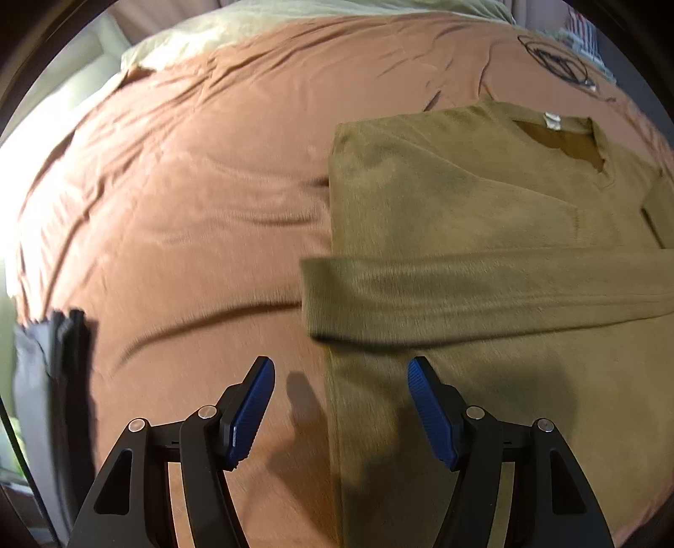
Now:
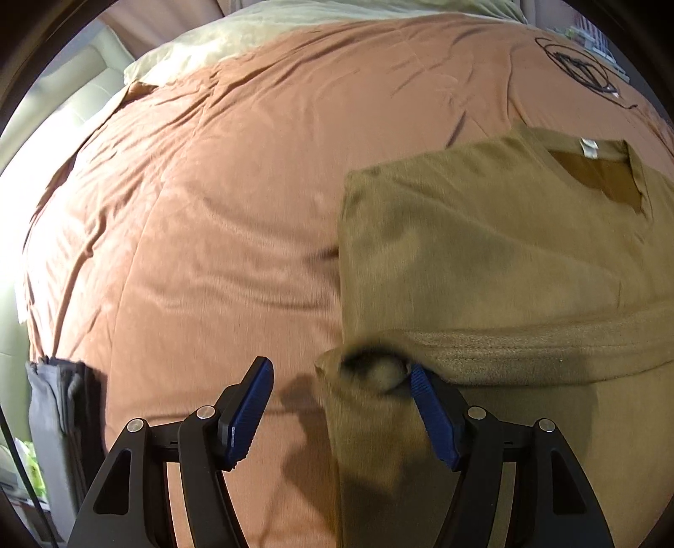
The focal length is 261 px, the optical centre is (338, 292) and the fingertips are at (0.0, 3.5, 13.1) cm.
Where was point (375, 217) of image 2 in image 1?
[359, 151]
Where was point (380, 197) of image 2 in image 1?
[363, 137]
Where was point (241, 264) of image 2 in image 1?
[241, 199]
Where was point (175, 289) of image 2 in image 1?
[177, 227]
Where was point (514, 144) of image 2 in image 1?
[479, 112]
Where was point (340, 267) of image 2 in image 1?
[330, 192]
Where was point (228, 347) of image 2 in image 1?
[226, 264]
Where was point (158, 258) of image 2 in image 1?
[160, 208]
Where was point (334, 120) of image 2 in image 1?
[325, 96]
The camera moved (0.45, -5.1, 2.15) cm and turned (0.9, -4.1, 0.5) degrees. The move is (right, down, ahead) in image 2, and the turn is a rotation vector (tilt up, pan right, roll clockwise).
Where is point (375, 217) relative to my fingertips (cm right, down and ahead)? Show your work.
Match in image 1: (359, 151)
Lens distortion: too large to triangulate
Depth ≈ 13.6 cm
Right of the camera = (x - centre x) · depth / focal length = (375 - 338) · 13.6 / 261 = 1.9 cm
Down from the camera = (y - centre y) · depth / focal length = (217 - 292) · 13.6 / 261 = -3.9 cm
Offset = (right, down, depth) - fingertips = (1.9, -3.9, 13.6) - (0.0, 3.5, 13.1) = (1.9, -7.4, 0.5) cm
Between the fingers? no
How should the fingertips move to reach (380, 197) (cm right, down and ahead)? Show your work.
Match in image 1: (363, 137)
Lens distortion: too large to triangulate
Depth ≈ 13.7 cm
Right of the camera ≈ 2.3 cm
Down from the camera ≈ -5.3 cm
Offset = (right, down, depth) - fingertips = (2.3, -5.3, 13.7) - (0.0, 3.5, 13.1) = (2.3, -8.8, 0.6) cm
Between the fingers? no
